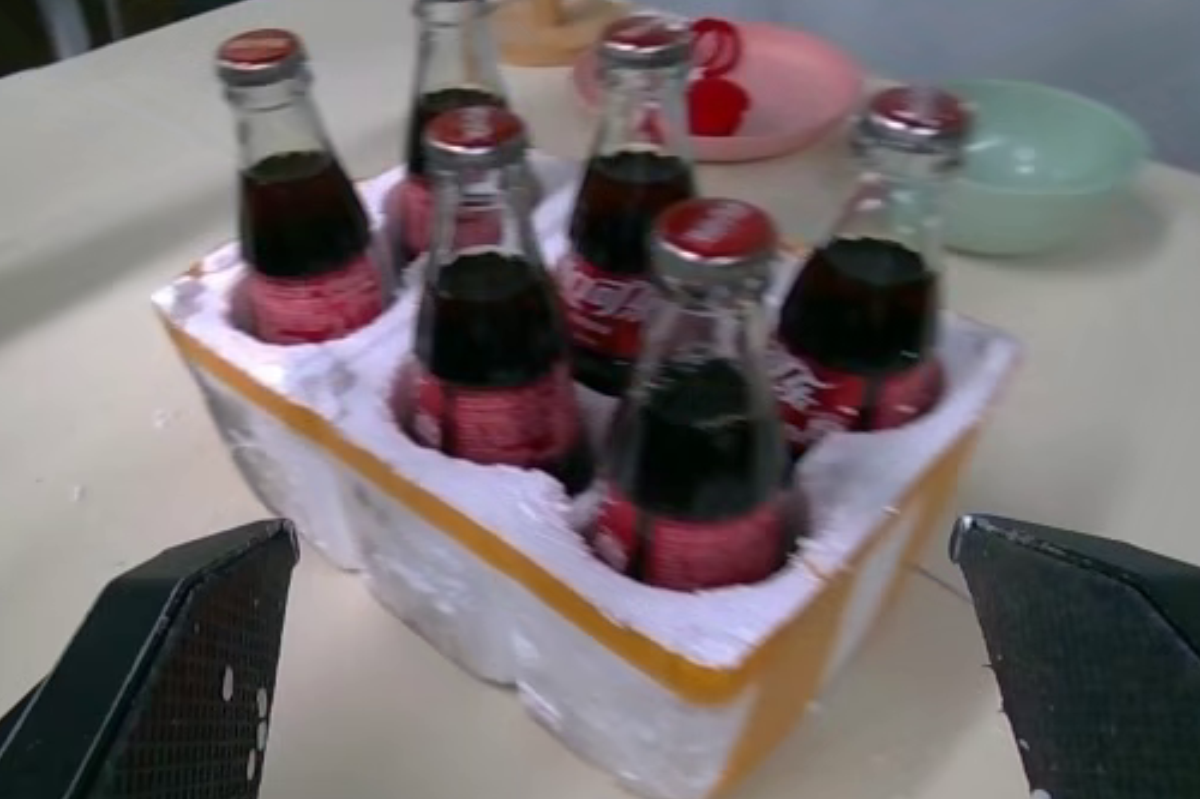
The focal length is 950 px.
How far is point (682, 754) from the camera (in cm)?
26.2
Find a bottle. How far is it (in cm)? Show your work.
Position in the image: (702, 512)
Opposite edges: (683, 589), (763, 214)
Size in the image = sqrt((763 - 683)^2 + (589 - 214)^2) = 383 px
Actual size ≈ 9.2 cm
Depth = focal length * actual size / size in the image = 950 * 9.2 / 383 = 22.8 cm
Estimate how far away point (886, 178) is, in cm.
24.7
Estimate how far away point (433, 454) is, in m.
0.274
